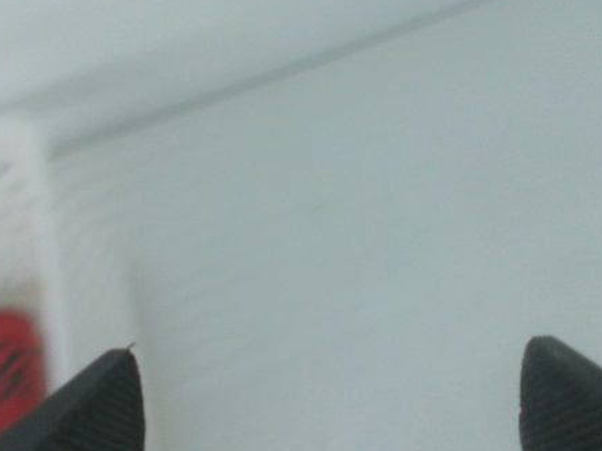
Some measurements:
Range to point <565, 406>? 9.8 centimeters
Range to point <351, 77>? 47.3 centimeters
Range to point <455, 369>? 36.5 centimeters
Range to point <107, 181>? 46.5 centimeters
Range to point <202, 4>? 40.1 centimeters
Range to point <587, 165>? 40.7 centimeters
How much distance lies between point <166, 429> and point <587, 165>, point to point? 31.6 centimeters
